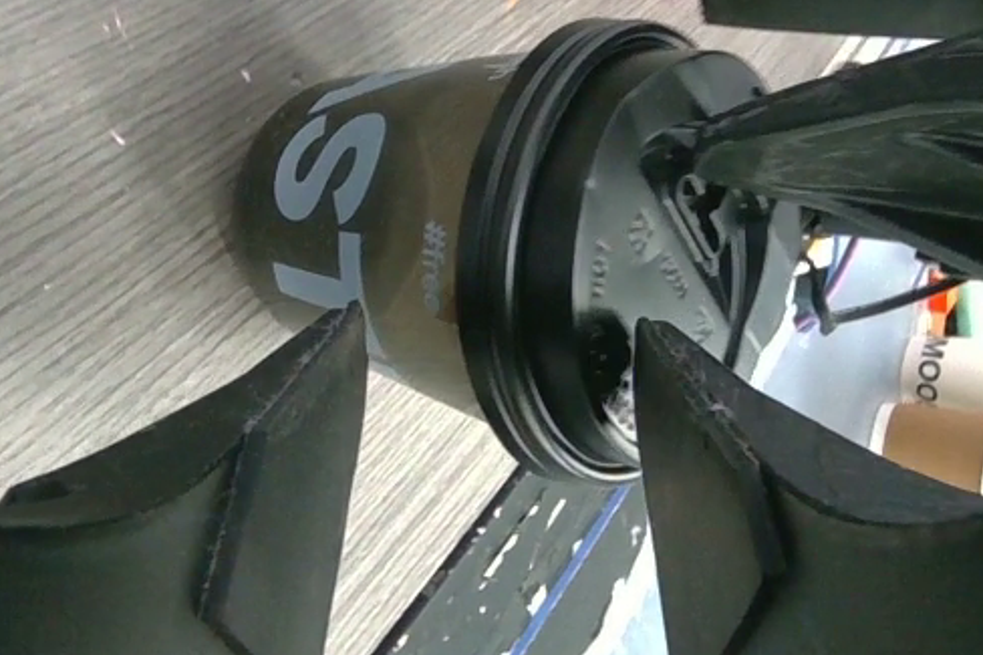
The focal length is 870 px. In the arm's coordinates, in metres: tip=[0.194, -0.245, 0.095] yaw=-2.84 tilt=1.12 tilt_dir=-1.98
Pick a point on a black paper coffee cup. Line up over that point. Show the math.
Black paper coffee cup: at (450, 200)
Where the gripper would land: (497, 331)
Error right in the picture ≈ -0.004 m
Error up in the picture ≈ 0.023 m
Picture right, in the arm's axes = (cos(yaw), sin(yaw)) = (cos(-2.84), sin(-2.84)) = (-0.955, -0.297)
Picture up, in the arm's axes = (-sin(yaw), cos(yaw)) = (0.297, -0.955)
Move = error right × picture right + error up × picture up = -0.004 × (-0.955, -0.297) + 0.023 × (0.297, -0.955) = (0.011, -0.021) m
Target = tip + move = (0.194, -0.245) + (0.011, -0.021) = (0.205, -0.266) m
Distance to move = √(0.011² + (-0.021)²) = 0.024 m
Lined up to begin with (within 0.02 m)? 0.024 ≥ 0.02, so no
